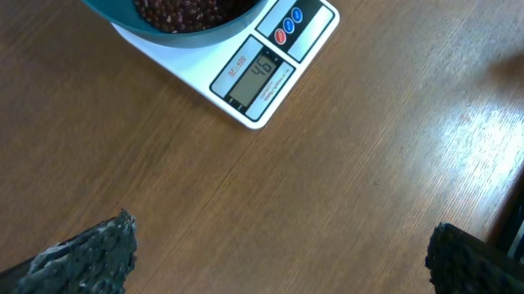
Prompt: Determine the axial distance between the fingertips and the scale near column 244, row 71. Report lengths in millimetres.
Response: That'd be 223 mm.

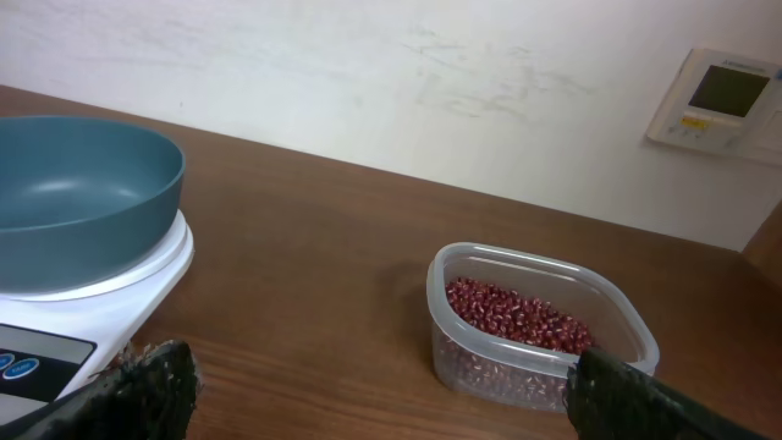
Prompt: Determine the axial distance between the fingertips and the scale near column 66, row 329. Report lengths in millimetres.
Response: That'd be 124 mm.

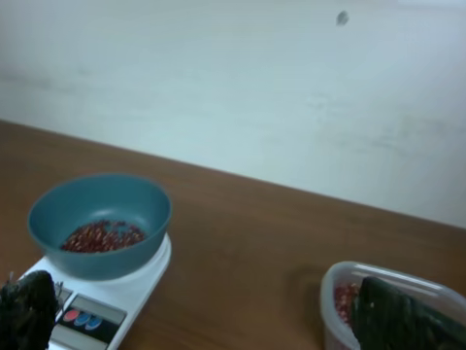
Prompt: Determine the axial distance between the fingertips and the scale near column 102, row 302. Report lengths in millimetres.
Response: That'd be 196 mm.

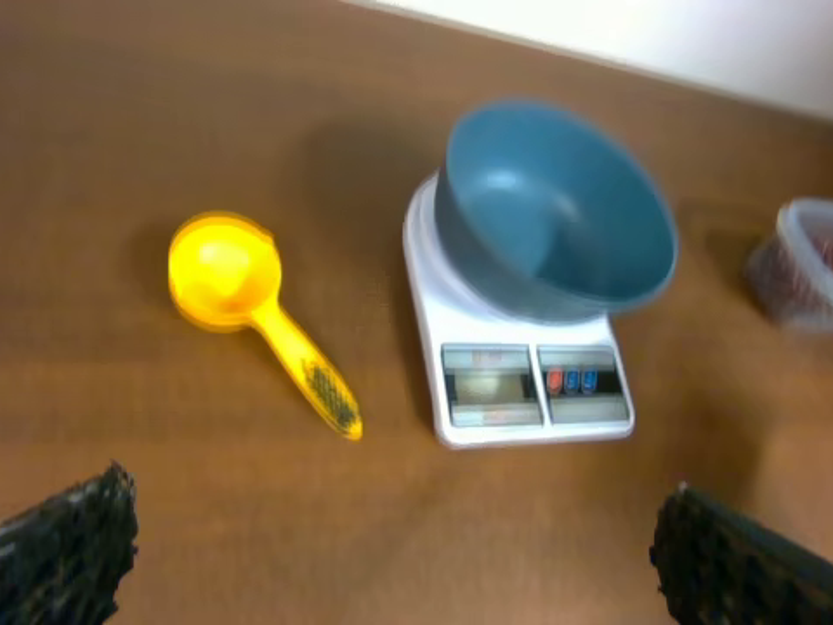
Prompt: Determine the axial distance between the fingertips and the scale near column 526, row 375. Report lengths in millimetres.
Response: That'd be 253 mm.

